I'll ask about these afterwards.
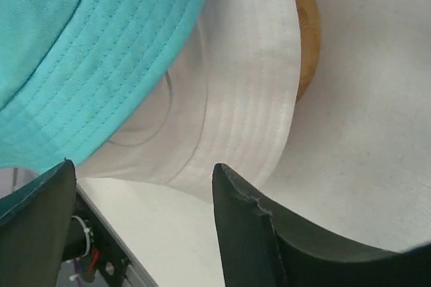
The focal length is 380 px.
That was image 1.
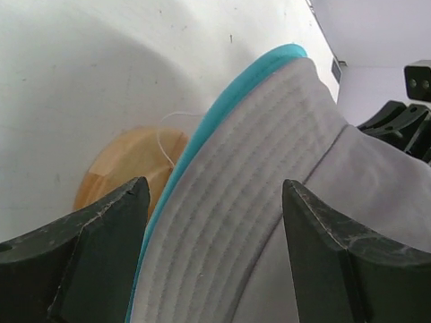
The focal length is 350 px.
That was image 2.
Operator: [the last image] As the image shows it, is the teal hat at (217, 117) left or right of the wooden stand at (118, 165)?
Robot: right
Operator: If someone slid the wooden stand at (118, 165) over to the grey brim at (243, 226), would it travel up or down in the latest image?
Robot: down
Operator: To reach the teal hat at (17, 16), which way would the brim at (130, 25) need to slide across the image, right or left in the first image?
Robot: left
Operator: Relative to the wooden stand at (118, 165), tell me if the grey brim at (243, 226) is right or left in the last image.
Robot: right
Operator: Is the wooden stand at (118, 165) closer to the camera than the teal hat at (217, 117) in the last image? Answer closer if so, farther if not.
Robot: farther
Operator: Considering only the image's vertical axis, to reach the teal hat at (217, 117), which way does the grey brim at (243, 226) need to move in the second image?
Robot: up
